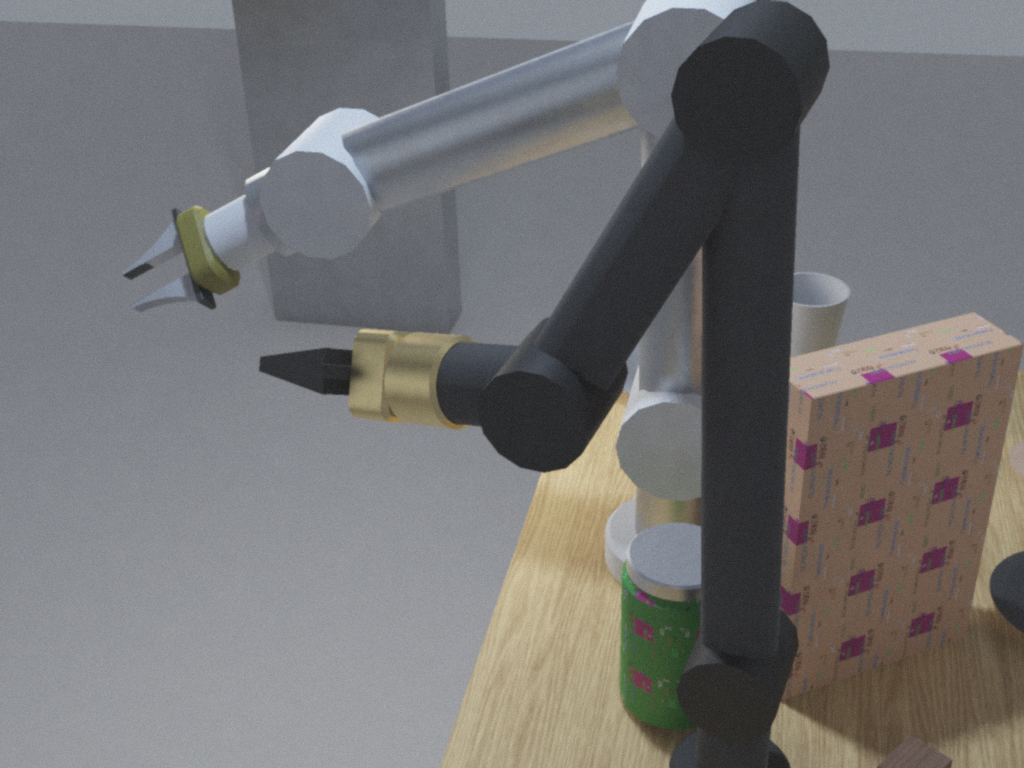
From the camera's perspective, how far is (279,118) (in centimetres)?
325.4

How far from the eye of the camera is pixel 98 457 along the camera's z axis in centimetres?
301.4

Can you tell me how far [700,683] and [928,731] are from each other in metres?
0.259

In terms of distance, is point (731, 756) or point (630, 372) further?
point (630, 372)

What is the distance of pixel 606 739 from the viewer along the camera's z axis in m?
1.014

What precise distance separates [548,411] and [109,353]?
2.921 m

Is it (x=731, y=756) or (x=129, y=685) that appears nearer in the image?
(x=731, y=756)

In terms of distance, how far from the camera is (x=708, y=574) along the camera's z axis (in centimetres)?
83.7

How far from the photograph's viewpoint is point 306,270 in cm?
346.6

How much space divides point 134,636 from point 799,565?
1.807 m

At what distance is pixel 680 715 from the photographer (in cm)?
100.5

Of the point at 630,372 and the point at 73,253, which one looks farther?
the point at 73,253

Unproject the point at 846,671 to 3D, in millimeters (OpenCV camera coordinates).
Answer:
(273, 235, 1059)

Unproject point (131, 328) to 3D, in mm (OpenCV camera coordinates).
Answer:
(-1044, -152, 3558)

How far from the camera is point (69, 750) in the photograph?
2233 mm

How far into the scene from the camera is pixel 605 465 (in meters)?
1.337

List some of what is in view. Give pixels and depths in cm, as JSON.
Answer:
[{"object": "jar", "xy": [659, 620], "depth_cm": 96.0}]

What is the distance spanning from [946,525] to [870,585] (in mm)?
76
